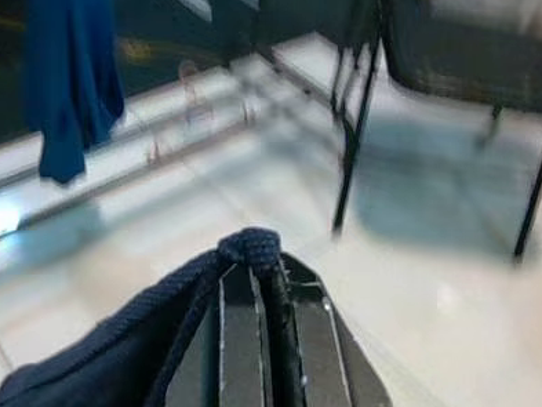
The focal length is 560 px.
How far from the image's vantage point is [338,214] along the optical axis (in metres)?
1.176

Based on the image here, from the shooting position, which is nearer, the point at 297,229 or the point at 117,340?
the point at 117,340

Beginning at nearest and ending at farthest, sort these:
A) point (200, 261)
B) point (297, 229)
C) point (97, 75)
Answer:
point (200, 261), point (97, 75), point (297, 229)

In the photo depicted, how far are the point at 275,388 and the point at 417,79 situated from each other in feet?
3.144

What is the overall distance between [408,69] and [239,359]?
0.972 meters

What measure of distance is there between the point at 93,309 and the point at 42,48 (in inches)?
17.52

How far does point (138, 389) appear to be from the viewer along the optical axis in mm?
112

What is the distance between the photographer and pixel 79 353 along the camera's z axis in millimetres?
126

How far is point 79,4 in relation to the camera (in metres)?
0.729

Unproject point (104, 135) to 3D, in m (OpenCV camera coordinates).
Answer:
(-0.274, -0.112, 0.888)

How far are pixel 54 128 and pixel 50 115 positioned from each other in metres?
0.026

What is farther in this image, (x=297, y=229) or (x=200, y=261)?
(x=297, y=229)

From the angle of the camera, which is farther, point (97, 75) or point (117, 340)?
point (97, 75)

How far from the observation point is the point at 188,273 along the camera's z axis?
0.107 metres

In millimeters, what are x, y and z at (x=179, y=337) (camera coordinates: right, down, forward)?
(-17, 24, 99)

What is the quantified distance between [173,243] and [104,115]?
310 mm

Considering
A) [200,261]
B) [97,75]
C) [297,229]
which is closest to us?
[200,261]

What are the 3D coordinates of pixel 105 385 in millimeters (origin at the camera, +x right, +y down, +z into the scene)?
(-33, 37, 109)

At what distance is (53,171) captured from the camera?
91.2cm

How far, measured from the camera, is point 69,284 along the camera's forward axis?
0.967 meters

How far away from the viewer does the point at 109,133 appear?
2.938 ft

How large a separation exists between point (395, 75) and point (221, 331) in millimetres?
975

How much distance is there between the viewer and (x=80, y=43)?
2.501 ft
